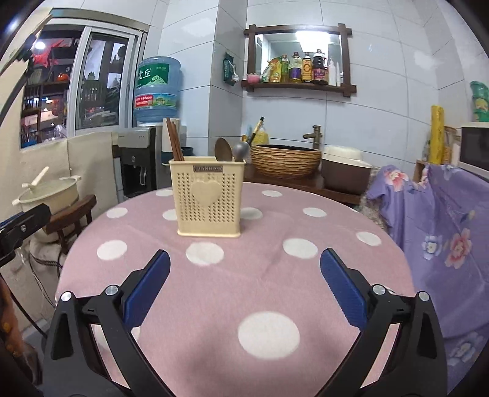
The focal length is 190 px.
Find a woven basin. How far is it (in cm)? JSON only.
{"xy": [286, 160], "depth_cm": 82.5}
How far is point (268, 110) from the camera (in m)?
1.19
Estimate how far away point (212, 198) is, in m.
0.35
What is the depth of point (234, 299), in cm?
22.8
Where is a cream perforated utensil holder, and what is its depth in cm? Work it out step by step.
Position in the image: (209, 195)
Edge pixels: (173, 195), (241, 197)
Size in pixels = √((241 - 173)² + (197 - 195)²) = 68 px
Physical size ≈ 13.1 cm
Depth = focal length × physical size / size in pixels = 190 × 13.1 / 68 = 36.6 cm
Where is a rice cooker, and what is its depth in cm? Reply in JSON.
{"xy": [345, 171], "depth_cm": 66.8}
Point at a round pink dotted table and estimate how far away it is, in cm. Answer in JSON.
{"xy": [260, 290], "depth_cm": 24.6}
